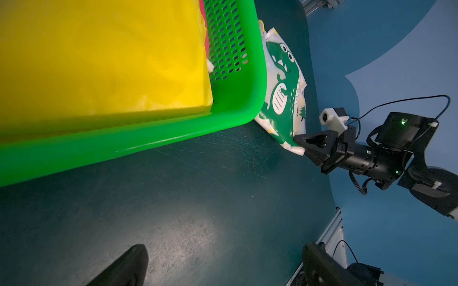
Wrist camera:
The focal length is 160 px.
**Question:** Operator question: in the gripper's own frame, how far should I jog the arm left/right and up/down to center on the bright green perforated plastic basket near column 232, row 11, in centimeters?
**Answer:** 0.7 to the right, 14.0 up

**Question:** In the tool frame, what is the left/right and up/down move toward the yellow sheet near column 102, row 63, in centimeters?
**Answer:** 8.4 to the left, 8.7 up

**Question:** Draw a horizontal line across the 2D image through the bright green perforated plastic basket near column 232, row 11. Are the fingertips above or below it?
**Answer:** below

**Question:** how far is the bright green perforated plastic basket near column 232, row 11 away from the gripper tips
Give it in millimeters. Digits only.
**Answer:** 231

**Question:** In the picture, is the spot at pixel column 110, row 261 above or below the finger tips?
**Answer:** below

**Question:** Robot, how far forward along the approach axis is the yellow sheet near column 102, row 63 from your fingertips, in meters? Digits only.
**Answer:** 0.059

